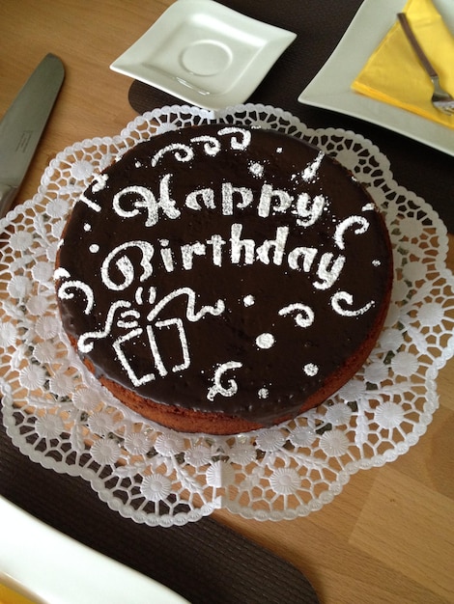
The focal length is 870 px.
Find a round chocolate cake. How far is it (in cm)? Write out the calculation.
Pixel: (223, 278)
Opposite edges: (58, 289), (391, 263)
Span in the image = √((391 - 58)² + (289 - 263)²) = 334 px
Real span ≈ 26.0 cm
Depth = focal length × real span / span in the image = 870 × 26.0 / 334 = 67.7 cm
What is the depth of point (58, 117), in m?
0.84
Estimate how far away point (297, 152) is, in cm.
72.1
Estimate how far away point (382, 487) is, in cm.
66.8
